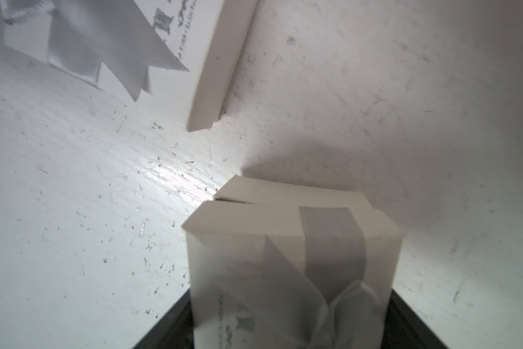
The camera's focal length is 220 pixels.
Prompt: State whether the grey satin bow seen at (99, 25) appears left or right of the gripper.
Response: left

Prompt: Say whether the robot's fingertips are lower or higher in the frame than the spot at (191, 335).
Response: higher

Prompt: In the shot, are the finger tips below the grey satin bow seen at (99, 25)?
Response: yes

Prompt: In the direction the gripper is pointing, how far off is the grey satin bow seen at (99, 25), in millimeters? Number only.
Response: 23

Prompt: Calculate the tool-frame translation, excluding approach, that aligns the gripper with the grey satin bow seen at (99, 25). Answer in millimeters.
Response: 65 left, 94 up

